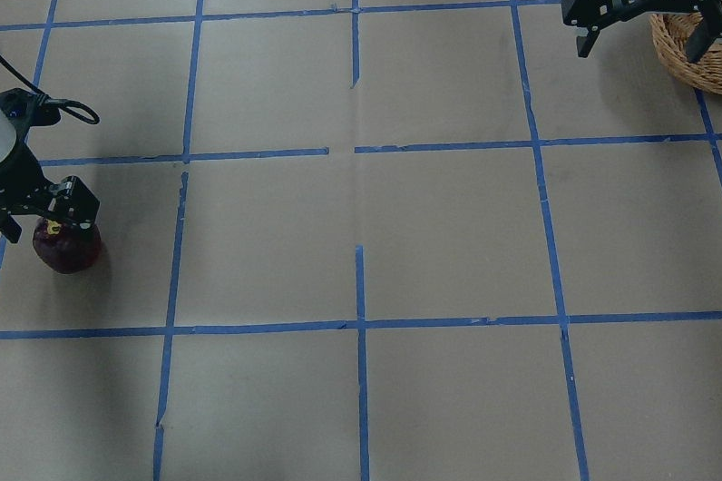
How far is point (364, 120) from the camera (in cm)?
90.5
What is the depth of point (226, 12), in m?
0.99
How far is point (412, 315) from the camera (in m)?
0.79
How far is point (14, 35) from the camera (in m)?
1.00
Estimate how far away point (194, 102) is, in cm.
93.6
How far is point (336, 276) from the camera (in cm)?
81.1
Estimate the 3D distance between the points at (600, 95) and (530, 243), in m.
0.25
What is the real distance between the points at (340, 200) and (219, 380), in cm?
27.3
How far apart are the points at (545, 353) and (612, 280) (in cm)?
12.8
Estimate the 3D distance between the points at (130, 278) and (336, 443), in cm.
33.7
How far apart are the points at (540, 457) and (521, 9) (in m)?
0.62
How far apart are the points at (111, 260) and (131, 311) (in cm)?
7.9
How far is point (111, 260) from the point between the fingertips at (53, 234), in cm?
8.5
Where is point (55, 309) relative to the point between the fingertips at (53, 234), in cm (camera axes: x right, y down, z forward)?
-0.8, 9.9, 2.6
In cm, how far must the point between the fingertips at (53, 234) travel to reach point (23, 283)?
10.3
